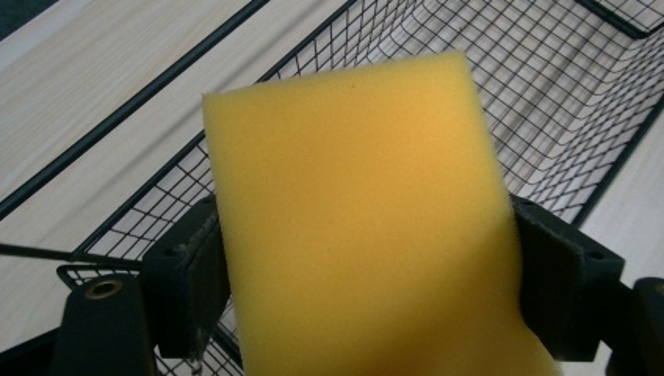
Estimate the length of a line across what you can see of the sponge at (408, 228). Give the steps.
Real span ~ 6.9 cm
Edge pixels: (225, 258), (513, 211)
Span in pixels = sqrt((513 - 225)**2 + (258 - 211)**2) = 292 px
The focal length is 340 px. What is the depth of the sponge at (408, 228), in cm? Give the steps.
Depth = focal length * real span / span in pixels = 340 * 6.9 / 292 = 8.0 cm
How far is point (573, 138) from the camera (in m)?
0.223
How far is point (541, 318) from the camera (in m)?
0.073
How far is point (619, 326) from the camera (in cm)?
6.3
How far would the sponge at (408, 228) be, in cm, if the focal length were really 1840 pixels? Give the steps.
Depth = focal length * real span / span in pixels = 1840 * 6.9 / 292 = 43.5 cm
